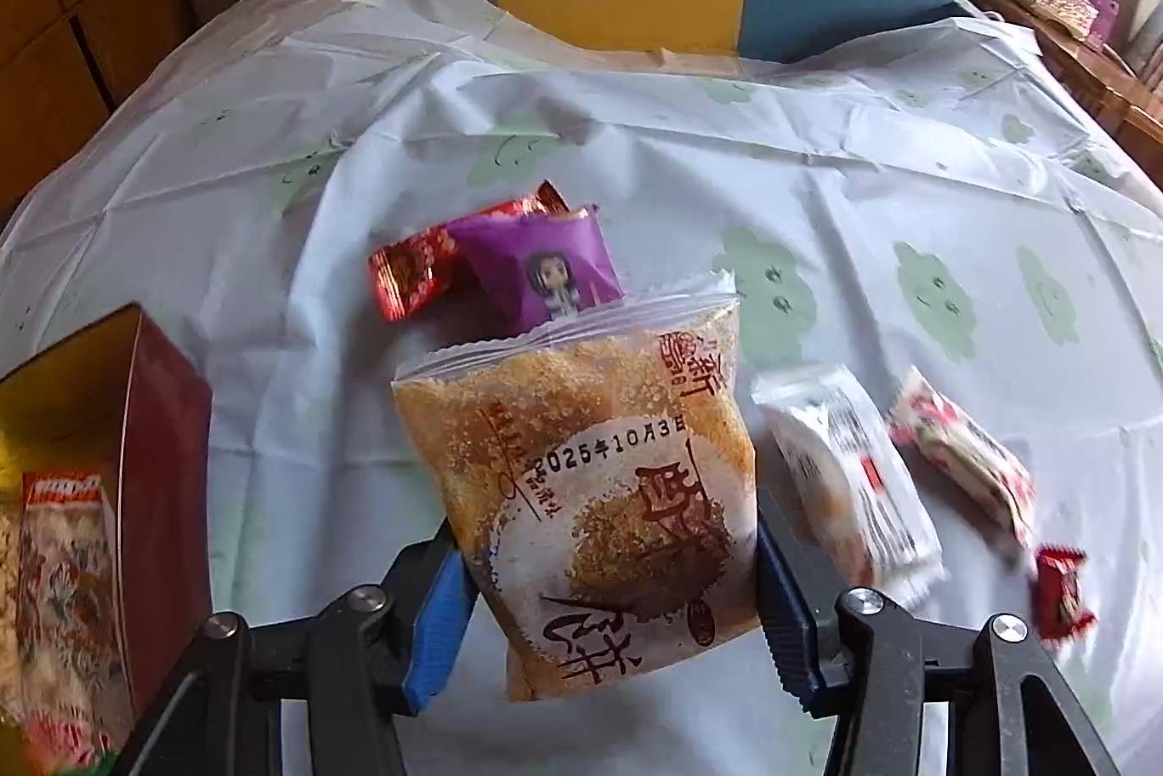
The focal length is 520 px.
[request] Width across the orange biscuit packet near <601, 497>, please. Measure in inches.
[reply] 2.3 inches
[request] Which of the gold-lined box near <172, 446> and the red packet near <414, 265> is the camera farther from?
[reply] the red packet
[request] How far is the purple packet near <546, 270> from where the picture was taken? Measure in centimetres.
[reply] 16.3 centimetres
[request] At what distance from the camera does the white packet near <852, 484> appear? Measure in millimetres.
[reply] 144 millimetres
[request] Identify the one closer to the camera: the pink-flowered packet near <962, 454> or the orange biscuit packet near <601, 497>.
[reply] the orange biscuit packet
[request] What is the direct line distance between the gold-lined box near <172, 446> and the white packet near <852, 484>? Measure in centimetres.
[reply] 21.9 centimetres
